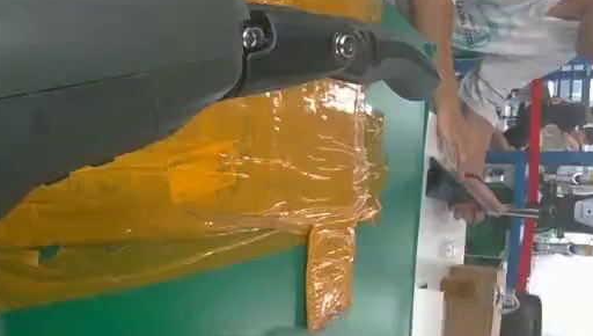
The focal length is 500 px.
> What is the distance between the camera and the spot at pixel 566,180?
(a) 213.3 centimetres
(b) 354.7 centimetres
b
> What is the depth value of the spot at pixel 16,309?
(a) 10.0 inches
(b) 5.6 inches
a
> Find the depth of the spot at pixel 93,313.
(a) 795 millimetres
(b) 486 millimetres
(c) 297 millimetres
c
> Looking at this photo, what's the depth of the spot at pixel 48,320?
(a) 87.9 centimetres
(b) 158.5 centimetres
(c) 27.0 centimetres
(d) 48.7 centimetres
c
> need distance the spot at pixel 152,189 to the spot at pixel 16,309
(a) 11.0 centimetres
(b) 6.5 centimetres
a
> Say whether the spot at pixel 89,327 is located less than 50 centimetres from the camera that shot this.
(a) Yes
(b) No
a
